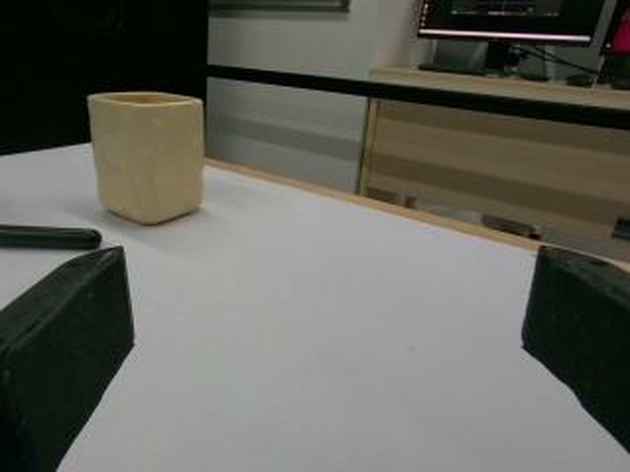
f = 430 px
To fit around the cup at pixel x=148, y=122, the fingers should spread 9.8 centimetres.
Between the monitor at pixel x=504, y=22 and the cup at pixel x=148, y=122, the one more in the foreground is the cup.
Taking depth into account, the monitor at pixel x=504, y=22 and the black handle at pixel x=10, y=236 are 178.0 centimetres apart.
